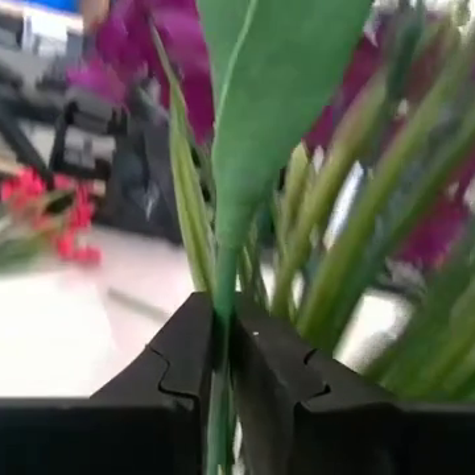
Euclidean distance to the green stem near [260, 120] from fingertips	2in
